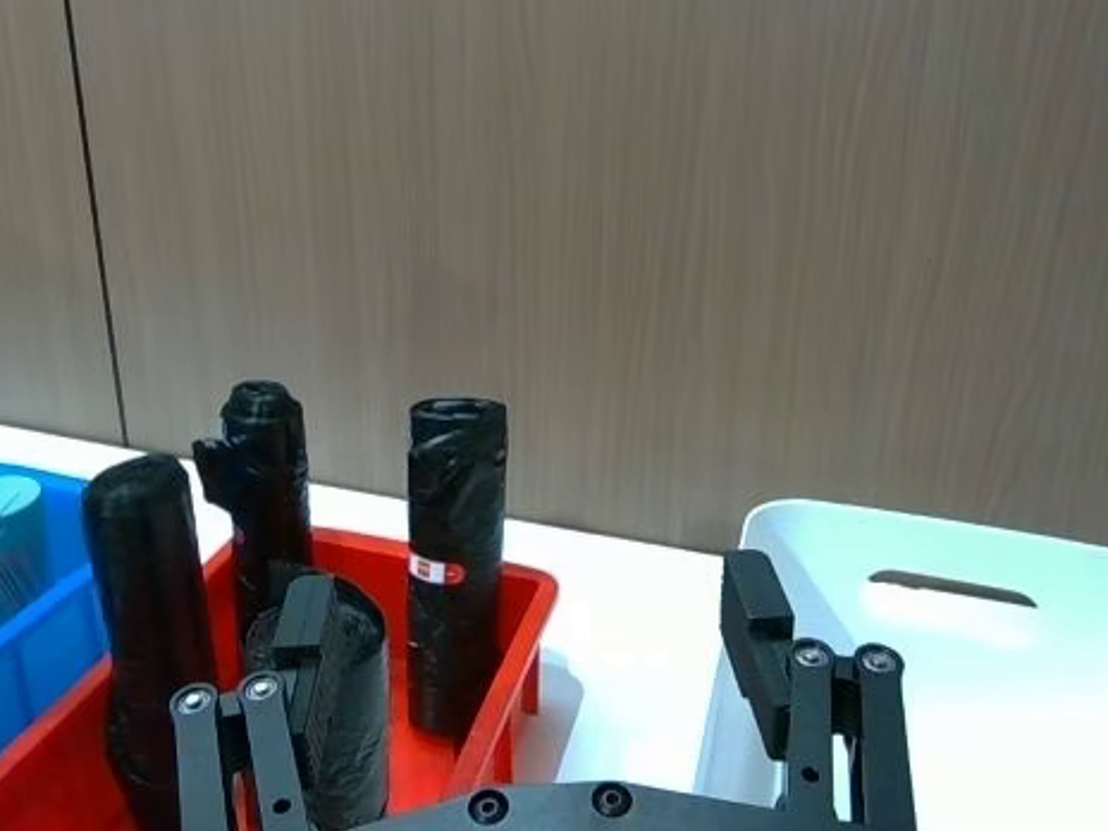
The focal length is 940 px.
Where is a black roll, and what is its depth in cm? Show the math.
Location: (139, 521)
Edges: (110, 650), (207, 640)
Apparent size = √((207 − 110)² + (650 − 640)²) = 98 px
Physical size ≈ 3.8 cm
Depth = focal length × physical size ÷ apparent size = 940 × 3.8 ÷ 98 = 36.4 cm
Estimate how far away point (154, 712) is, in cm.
38.3
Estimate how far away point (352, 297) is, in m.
0.65
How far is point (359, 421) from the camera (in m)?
0.68
